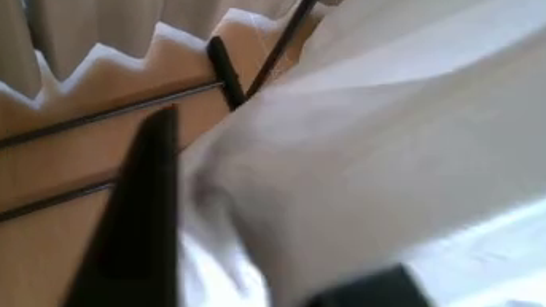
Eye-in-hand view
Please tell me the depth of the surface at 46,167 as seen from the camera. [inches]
43.8

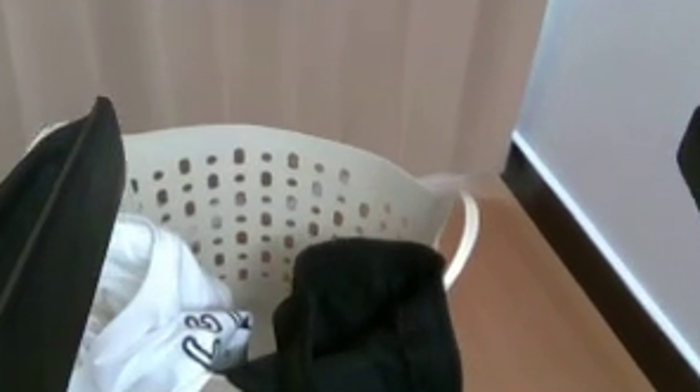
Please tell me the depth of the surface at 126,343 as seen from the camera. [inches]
26.0

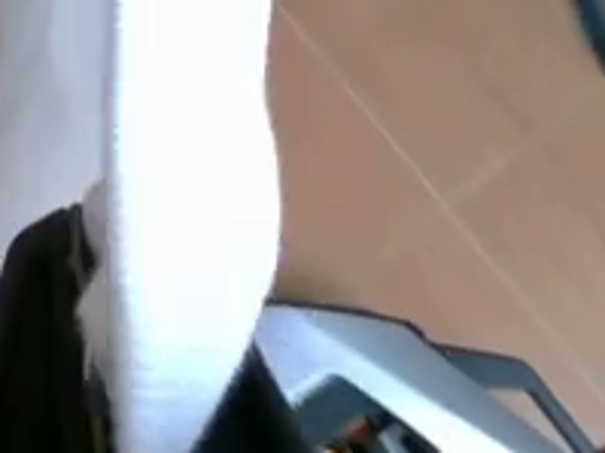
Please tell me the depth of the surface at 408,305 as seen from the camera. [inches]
52.5

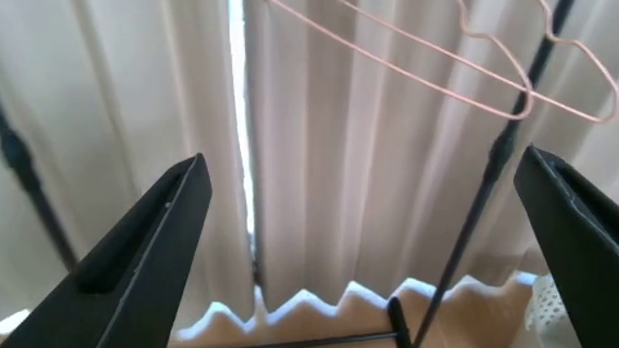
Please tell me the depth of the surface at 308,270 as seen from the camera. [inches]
49.5

